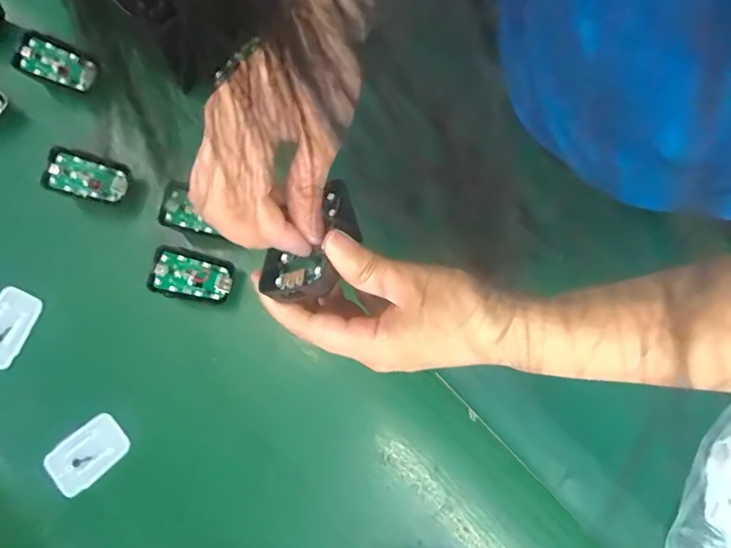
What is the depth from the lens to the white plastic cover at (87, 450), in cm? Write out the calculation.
Edges: (52, 480), (122, 429)
Physical size across the view ~ 7.7 cm
Size in the image = sqrt((122 - 52)**2 + (480 - 429)**2) = 87 px
Focal length ~ 480 px
Distance from the camera = focal length * physical size / size in the image = 480 * 7.7 / 87 = 42.5 cm
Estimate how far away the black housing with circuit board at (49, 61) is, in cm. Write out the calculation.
Edges: (17, 48), (96, 77)
Physical size across the view ~ 8.2 cm
Size in the image = sqrt((96 - 17)**2 + (77 - 48)**2) = 84 px
Distance from the camera = focal length * physical size / size in the image = 480 * 8.2 / 84 = 46.9 cm
